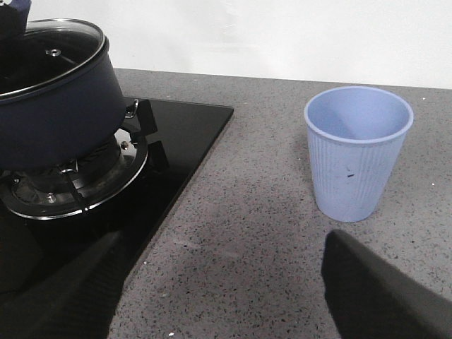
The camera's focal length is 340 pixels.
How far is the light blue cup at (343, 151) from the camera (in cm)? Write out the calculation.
Actual span ≈ 12.0 cm
Opposite edges: (319, 207), (371, 87)
Span in the image = sqrt((371 - 319)^2 + (207 - 87)^2) = 131 px
Depth = focal length * actual span / span in the image = 340 * 12.0 / 131 = 31.1 cm
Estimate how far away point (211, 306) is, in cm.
28.8
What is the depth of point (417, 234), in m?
0.314
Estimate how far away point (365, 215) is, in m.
0.328
